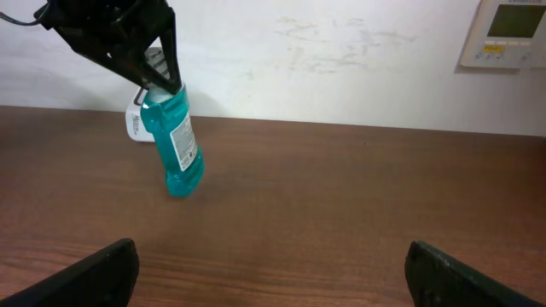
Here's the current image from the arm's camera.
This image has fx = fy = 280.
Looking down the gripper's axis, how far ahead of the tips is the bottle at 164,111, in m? approx. 0.201 m
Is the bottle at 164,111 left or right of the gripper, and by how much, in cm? left 10.9 cm
